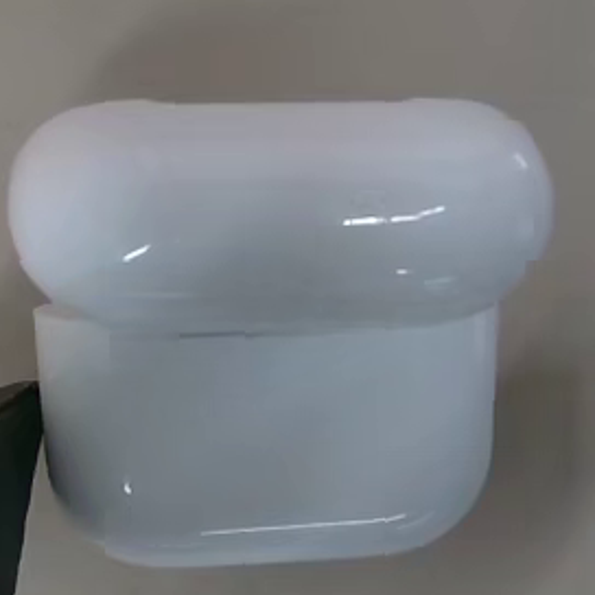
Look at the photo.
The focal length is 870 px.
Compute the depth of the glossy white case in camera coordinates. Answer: about 8.1 cm
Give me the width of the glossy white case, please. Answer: about 4.6 cm
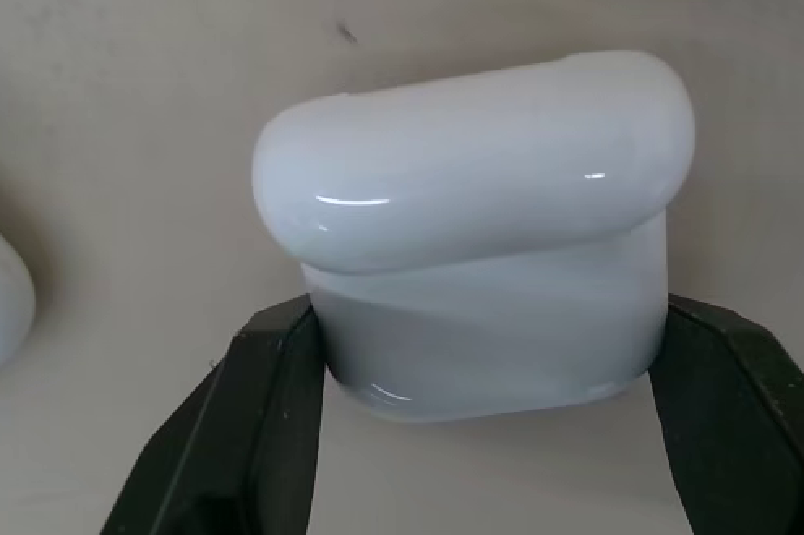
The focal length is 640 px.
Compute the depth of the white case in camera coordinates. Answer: about 7.4 cm
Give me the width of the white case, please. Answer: about 4.7 cm
